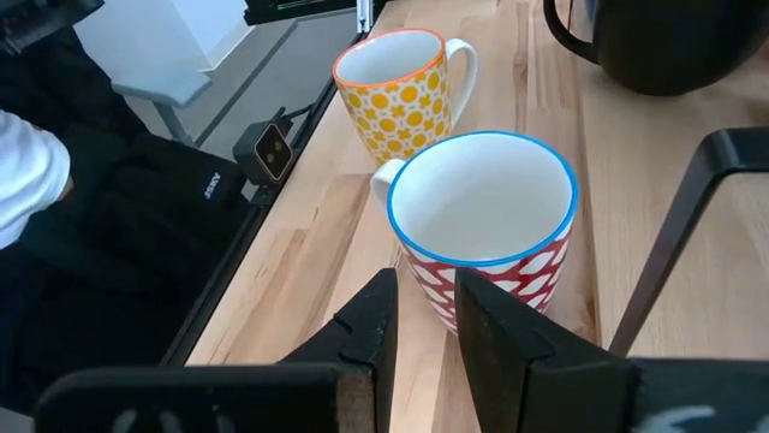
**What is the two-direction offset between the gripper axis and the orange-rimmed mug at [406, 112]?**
0.1 cm to the right / 2.8 cm up

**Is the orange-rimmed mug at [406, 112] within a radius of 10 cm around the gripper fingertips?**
no

